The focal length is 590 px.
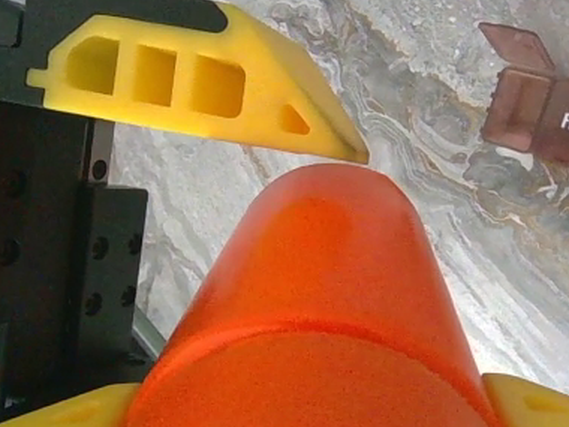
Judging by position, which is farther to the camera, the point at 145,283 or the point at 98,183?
the point at 145,283

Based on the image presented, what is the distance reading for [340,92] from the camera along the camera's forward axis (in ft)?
1.25

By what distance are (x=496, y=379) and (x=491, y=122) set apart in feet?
0.74

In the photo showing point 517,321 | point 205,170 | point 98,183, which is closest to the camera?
point 98,183

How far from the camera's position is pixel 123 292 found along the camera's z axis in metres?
0.17

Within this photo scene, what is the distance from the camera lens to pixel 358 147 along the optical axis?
115 mm

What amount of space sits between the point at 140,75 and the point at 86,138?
53 millimetres

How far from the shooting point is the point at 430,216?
0.34 m

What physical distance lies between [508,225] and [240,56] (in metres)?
0.24

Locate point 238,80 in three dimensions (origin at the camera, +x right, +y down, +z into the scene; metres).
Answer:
(-0.009, -0.026, 0.113)

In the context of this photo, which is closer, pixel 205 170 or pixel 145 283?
pixel 205 170

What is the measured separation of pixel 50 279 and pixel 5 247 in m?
0.02

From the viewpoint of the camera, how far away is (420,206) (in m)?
0.34

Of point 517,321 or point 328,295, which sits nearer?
point 328,295

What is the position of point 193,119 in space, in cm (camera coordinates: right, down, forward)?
(-1.7, -1.8, 11.0)

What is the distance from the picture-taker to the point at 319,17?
15.28 inches

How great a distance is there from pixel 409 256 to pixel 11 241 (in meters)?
0.10

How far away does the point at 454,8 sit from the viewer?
322 mm

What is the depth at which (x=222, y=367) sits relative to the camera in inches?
2.73

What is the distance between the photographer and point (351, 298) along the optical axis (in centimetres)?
7.9

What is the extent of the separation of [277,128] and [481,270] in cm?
24.3

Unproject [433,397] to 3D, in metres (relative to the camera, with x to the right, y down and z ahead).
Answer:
(0.017, 0.021, 0.067)

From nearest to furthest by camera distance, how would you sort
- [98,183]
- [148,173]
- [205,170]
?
[98,183] < [205,170] < [148,173]
